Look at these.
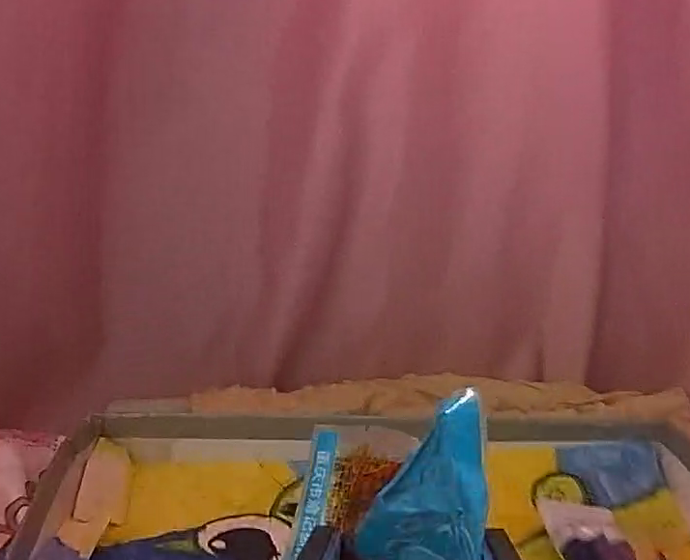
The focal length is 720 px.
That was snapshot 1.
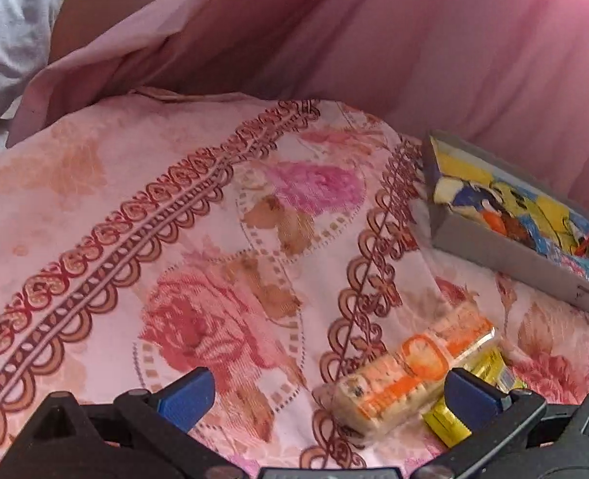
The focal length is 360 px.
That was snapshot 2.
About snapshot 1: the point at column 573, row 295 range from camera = 53.7 cm
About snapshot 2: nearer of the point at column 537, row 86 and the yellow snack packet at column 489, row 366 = the yellow snack packet at column 489, row 366
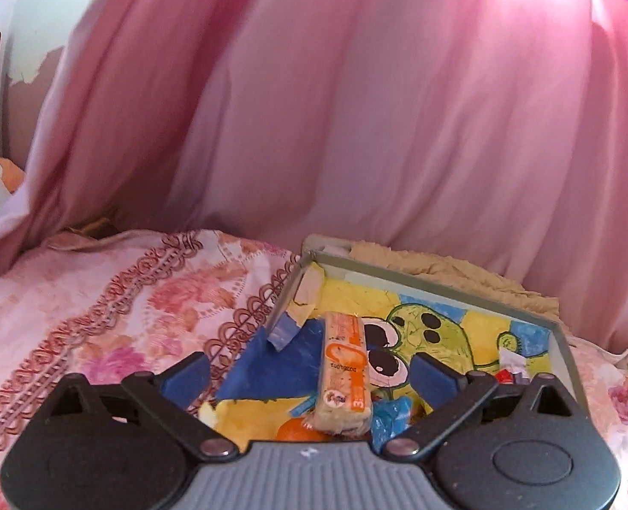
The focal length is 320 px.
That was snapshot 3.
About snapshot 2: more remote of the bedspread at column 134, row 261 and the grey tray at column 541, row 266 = the grey tray
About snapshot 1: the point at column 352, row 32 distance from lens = 47.9 cm
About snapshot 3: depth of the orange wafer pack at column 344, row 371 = 21.8 cm
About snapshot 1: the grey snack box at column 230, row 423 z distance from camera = 40.4 cm
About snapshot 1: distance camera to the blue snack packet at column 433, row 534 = 12.8 cm
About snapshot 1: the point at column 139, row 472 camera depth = 38.4 cm
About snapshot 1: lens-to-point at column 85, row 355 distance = 53.7 cm
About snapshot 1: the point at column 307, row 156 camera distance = 51.2 cm
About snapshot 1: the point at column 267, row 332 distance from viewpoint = 55.2 cm
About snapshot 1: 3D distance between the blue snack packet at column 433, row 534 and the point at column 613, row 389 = 49.5 cm
